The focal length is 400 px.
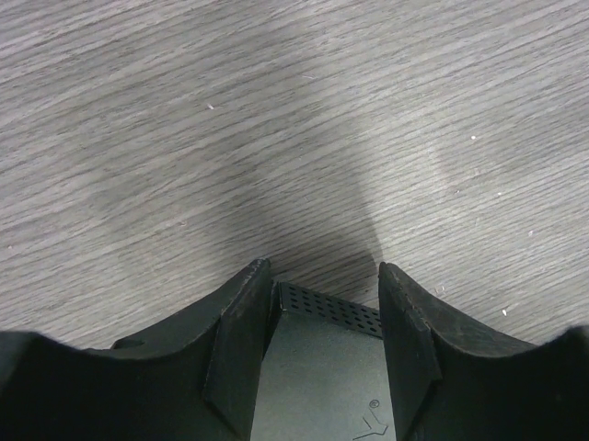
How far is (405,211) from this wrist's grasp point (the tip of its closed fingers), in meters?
0.039

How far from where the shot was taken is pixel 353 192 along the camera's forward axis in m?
0.147

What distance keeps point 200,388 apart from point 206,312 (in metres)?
0.027

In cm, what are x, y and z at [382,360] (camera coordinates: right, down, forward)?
(3.3, 5.2, 14.5)

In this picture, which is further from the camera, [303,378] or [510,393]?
[303,378]

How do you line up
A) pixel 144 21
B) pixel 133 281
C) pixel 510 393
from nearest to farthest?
pixel 510 393 → pixel 144 21 → pixel 133 281

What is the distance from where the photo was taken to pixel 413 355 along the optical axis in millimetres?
80

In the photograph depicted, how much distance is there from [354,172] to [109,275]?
9.6 centimetres

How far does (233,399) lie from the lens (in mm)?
91

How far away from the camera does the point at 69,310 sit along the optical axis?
150 millimetres

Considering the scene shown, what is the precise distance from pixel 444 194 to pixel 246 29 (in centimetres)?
9.2

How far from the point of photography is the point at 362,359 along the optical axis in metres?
0.144

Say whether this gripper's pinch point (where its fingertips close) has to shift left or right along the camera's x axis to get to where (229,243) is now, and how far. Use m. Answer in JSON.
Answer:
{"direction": "left", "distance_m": 0.035}

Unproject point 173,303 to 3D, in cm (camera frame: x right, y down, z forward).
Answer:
(-4.5, 3.1, 15.2)

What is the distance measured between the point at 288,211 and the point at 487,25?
0.098 meters

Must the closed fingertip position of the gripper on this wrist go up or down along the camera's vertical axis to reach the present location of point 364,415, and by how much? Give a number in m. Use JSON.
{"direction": "down", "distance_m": 0.056}

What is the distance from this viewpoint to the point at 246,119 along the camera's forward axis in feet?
0.453

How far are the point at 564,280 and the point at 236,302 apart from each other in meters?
0.146

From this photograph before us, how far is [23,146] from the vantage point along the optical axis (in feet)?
0.445

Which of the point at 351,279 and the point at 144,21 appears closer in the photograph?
the point at 144,21

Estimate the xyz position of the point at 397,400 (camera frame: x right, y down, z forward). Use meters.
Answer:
(0.027, 0.047, 0.102)

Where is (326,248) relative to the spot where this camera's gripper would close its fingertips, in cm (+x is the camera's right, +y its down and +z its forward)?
(0.1, -0.8, 0.2)

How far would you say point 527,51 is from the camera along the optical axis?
13.8 cm

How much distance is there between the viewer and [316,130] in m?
0.141

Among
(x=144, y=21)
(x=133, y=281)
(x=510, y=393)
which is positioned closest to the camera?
(x=510, y=393)

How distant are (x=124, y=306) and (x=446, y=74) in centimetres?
14.5
